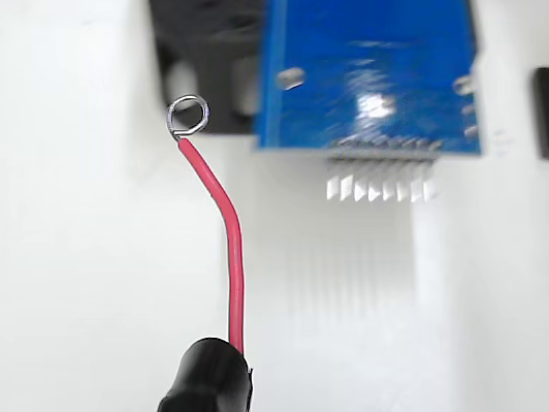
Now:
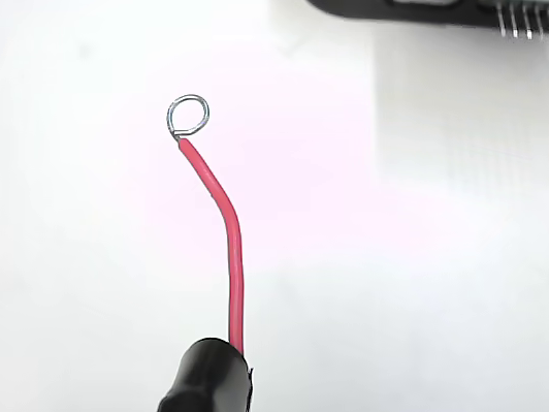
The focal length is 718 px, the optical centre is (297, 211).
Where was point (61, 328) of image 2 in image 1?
out of view
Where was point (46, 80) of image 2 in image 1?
out of view
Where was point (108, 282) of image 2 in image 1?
out of view
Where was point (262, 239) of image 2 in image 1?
[107, 378]
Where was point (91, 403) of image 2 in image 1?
out of view
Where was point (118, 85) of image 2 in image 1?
out of view
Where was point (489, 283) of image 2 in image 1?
out of view
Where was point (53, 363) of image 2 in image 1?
out of view
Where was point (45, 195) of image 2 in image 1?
out of view
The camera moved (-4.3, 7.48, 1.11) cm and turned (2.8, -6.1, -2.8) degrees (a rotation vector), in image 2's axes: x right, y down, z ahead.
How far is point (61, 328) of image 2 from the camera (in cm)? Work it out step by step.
Same point in image 1: out of view, so can't triangulate
Depth ≈ 28.0 cm
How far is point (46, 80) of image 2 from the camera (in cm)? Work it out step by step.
Same point in image 1: out of view, so can't triangulate
Depth ≈ 34.7 cm
